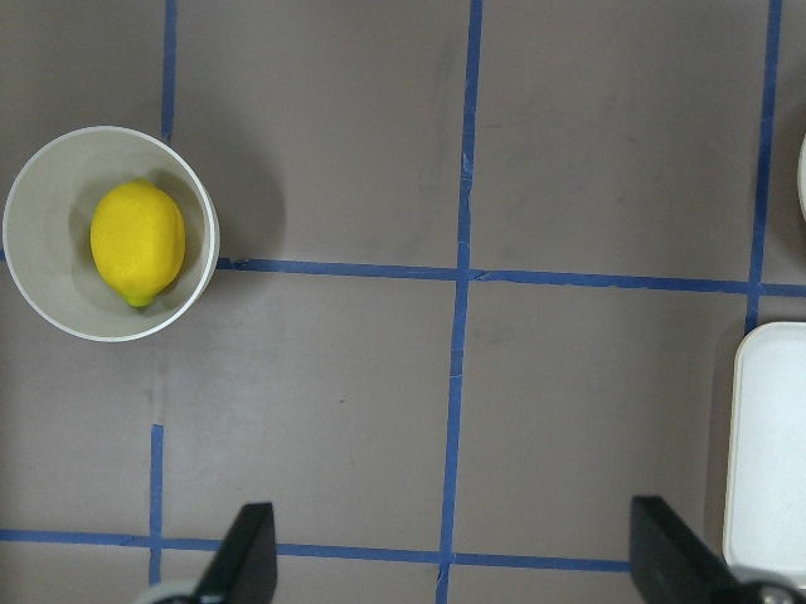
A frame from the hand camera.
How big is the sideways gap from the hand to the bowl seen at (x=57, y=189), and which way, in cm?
27.3 centimetres left
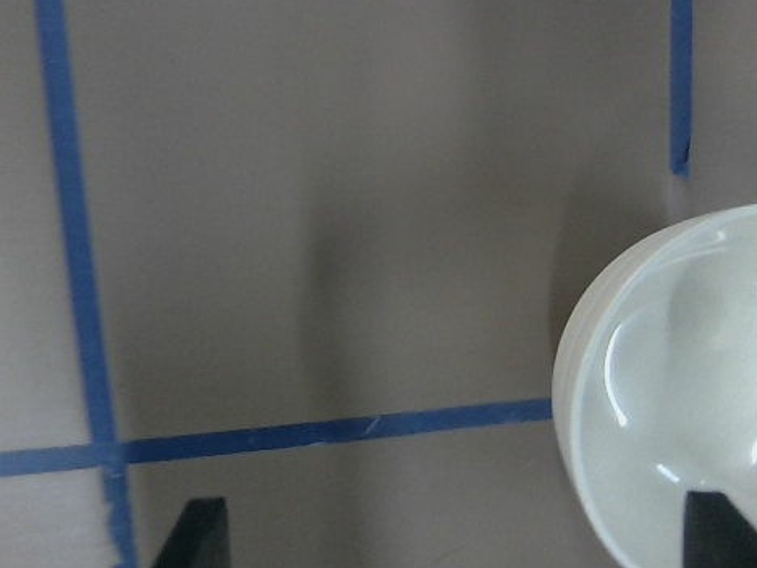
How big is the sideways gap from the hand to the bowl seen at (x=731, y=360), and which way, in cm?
13.4 centimetres right
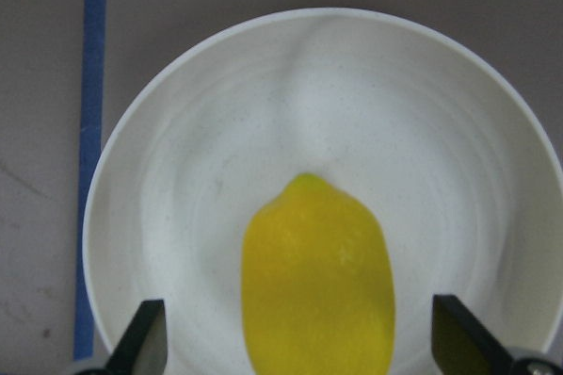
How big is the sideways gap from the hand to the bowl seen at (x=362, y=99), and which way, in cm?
3.1 centimetres right
